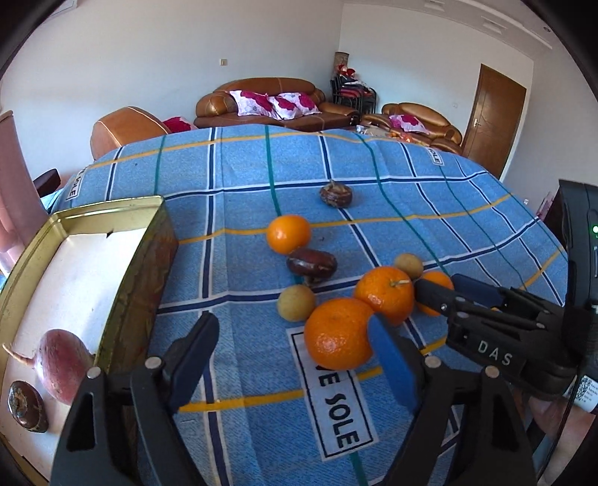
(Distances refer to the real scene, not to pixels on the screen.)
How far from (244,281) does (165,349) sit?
83mm

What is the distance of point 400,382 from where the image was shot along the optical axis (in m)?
0.07

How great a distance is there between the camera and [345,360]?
118mm

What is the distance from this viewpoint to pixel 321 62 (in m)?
2.80

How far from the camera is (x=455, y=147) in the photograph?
2.37 m

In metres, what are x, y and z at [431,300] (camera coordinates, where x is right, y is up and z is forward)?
(0.097, -0.031, 0.138)

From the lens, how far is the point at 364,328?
0.12 metres

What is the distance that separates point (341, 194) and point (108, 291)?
0.27 m

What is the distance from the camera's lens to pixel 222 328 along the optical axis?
0.491 feet

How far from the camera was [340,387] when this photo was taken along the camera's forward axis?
0.416 feet

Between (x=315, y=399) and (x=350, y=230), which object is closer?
(x=315, y=399)

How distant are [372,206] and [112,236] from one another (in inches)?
12.67

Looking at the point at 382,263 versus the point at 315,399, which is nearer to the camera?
the point at 315,399

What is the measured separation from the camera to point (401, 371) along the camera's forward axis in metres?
0.07

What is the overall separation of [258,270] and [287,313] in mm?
53

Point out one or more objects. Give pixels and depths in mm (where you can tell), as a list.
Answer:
- big orange (338, 334): 119 mm
- door (493, 120)
- gold tray (97, 213)
- purple turnip (61, 365)
- brown fruit (27, 406)

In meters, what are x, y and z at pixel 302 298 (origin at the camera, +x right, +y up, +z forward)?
(0.007, -0.029, 0.152)

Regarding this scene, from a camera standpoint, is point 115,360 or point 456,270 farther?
point 456,270
